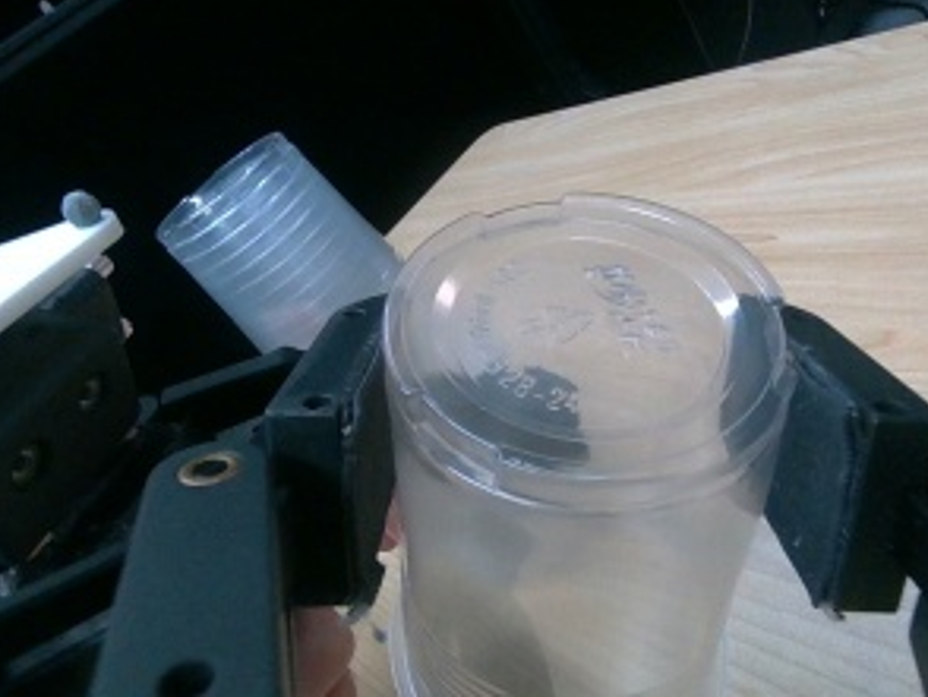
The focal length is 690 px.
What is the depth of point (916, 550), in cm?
7.3
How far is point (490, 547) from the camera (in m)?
0.084
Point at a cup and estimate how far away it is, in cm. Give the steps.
Location: (591, 373)
Opposite edges: (396, 446), (774, 446)
Apparent span = 774 - 396 = 378 px
Physical span ≈ 4.7 cm
Depth = focal length · physical span / apparent span = 690 · 4.7 / 378 = 8.6 cm
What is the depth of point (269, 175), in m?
0.203
